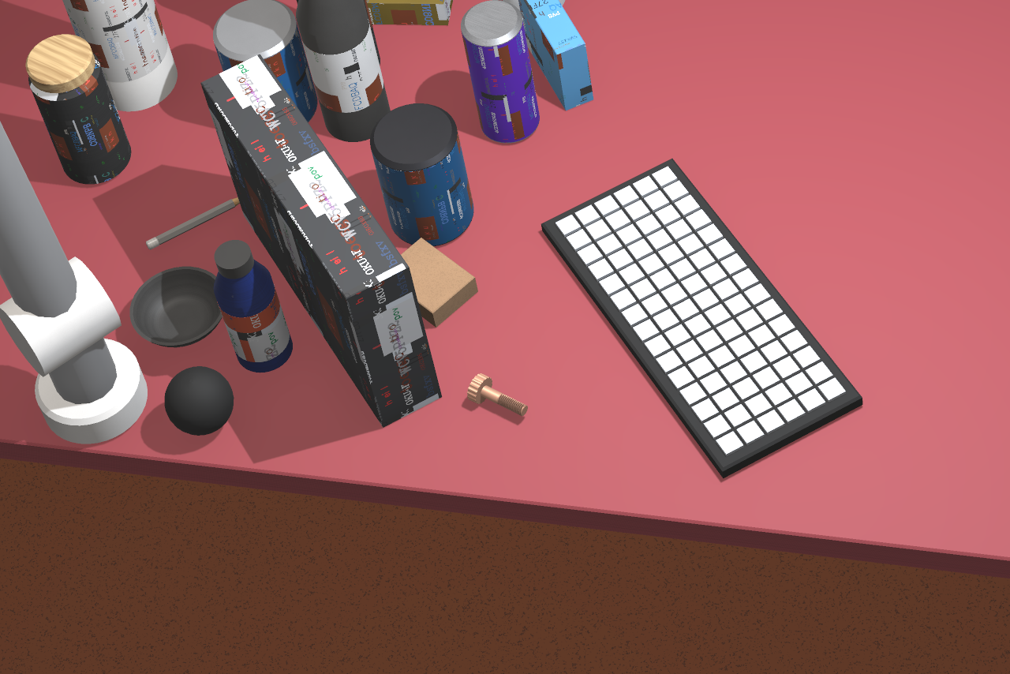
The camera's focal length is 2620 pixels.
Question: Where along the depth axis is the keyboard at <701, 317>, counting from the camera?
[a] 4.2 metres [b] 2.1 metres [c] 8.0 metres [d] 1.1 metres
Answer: b

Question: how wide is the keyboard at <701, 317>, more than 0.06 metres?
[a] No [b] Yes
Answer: b

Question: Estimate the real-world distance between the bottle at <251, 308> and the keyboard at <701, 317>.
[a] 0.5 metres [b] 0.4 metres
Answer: b

